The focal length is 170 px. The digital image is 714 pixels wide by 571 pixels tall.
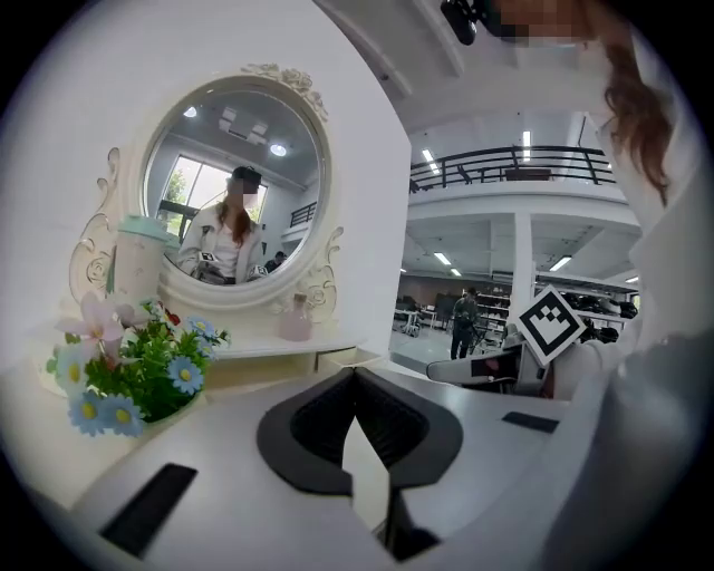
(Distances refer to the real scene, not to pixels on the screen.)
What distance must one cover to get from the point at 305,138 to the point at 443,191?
2.856 metres

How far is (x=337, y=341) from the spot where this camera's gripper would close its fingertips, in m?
0.310

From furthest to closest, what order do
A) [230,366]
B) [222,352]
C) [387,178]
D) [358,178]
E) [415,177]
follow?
[415,177] > [387,178] > [358,178] > [230,366] > [222,352]

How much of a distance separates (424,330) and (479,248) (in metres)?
2.537

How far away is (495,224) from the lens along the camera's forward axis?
231.8 cm

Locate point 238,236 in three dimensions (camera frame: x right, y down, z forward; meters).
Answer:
(-0.263, -0.110, 0.327)

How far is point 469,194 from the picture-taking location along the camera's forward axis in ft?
6.958

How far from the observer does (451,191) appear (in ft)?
7.663

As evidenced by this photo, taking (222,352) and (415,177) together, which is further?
(415,177)

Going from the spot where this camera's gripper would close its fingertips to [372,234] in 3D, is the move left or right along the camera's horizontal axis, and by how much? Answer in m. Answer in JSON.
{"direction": "right", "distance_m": 0.061}

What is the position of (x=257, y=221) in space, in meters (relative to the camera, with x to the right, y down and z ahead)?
(-0.235, -0.155, 0.356)

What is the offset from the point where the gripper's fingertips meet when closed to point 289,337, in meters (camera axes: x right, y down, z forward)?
(-0.152, 0.061, 0.238)

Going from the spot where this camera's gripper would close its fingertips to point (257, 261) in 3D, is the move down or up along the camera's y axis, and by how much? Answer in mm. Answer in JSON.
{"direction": "up", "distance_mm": 111}

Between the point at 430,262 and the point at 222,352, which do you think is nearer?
the point at 222,352

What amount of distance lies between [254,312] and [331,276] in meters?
0.243

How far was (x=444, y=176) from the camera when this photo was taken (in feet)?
8.546

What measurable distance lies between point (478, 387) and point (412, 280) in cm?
470.0

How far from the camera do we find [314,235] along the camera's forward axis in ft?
1.457

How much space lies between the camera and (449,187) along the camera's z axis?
237.8 centimetres

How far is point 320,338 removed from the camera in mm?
409

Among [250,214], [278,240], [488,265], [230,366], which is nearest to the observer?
[230,366]

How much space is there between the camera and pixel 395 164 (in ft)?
2.550

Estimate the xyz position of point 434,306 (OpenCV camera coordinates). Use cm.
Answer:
(215.5, 55.8, 429.2)

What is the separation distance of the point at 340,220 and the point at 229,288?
1.214ft

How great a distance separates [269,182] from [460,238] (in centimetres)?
408.7

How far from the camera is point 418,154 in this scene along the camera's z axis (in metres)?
3.354

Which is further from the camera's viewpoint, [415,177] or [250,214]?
[415,177]
